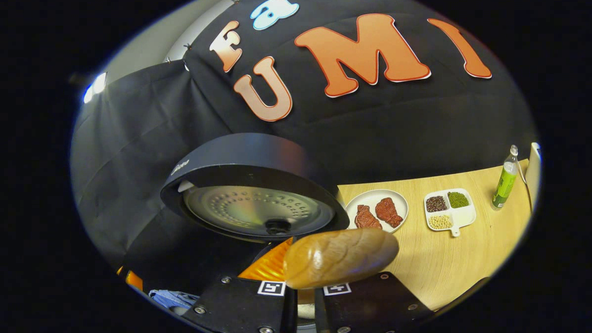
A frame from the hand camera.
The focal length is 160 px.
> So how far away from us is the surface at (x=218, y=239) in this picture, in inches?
28.7 inches
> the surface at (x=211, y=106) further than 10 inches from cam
yes
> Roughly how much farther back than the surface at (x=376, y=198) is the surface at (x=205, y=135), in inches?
15.6 inches
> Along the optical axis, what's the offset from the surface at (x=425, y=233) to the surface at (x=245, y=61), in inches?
9.7 inches
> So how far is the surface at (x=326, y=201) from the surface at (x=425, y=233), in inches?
14.8 inches
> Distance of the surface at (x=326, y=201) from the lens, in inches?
4.9 inches
